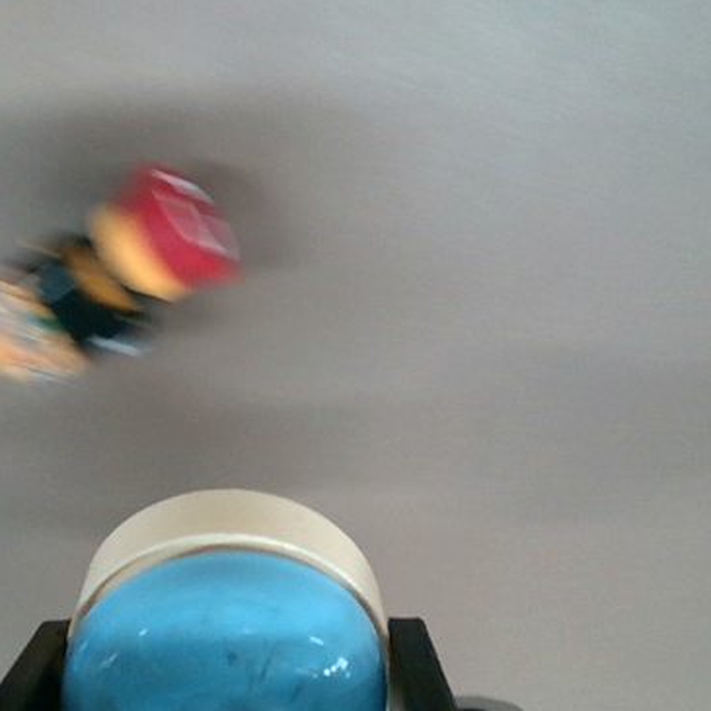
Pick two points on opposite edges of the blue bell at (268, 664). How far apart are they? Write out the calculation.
True span ≈ 5.5 cm
Edge pixels: (65, 664), (386, 664)
Span in the image = 386 - 65 = 321 px
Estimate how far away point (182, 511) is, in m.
0.139
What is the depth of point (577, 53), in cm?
21.9
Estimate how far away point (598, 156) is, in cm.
22.9
